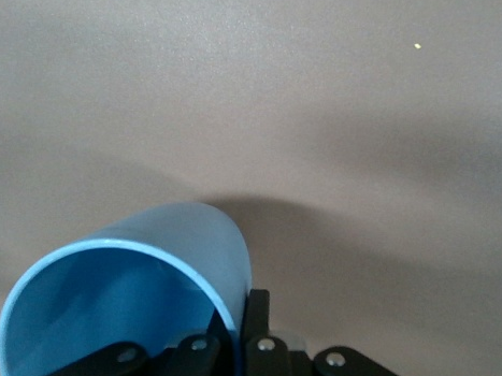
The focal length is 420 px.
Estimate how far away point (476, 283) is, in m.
0.23
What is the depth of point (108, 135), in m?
0.25
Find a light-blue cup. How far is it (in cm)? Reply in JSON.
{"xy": [128, 303], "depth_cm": 18.9}
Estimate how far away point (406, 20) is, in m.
0.21
